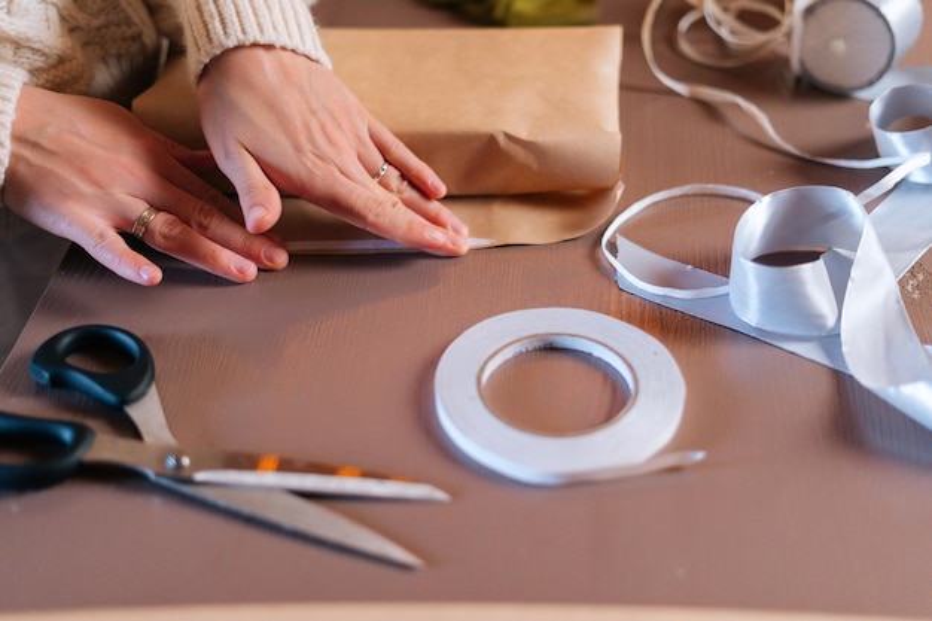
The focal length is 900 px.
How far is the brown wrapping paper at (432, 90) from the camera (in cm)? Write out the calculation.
Endpoints: (131, 111), (620, 108)
Real span ≈ 36.8 cm
Span in pixels = sqrt((620 - 131)^2 + (111 - 108)^2) = 489 px
Distance from the camera = focal length * real span / span in pixels = 900 * 36.8 / 489 = 67.7 cm
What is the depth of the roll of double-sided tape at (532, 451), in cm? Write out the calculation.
Endpoints: (432, 396), (686, 396)
Real span ≈ 14.2 cm
Span in pixels = 686 - 432 = 254 px
Distance from the camera = focal length * real span / span in pixels = 900 * 14.2 / 254 = 50.3 cm
